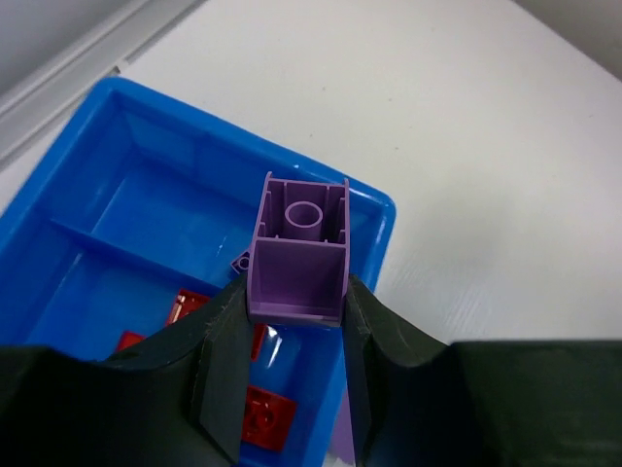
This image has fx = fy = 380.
Looking at this photo, what's the depth of the spot at (41, 41)?
[A] 44 centimetres
[B] 31 centimetres
Answer: B
is the spot at (400, 269) closer than 50 centimetres to the camera
[A] No
[B] Yes
Answer: B
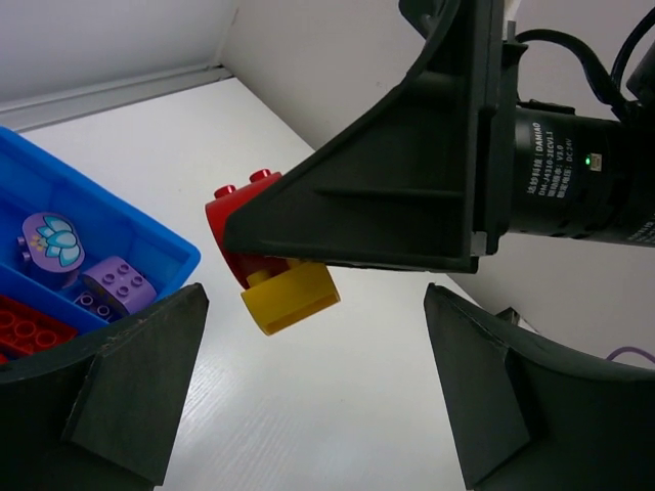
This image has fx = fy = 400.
Looking at this photo, what's the depth of the spot at (142, 15)?
[A] 92 centimetres
[B] 54 centimetres
Answer: B
is the spot at (562, 434) closer than 8 centimetres to the camera
[A] Yes
[B] No
Answer: A
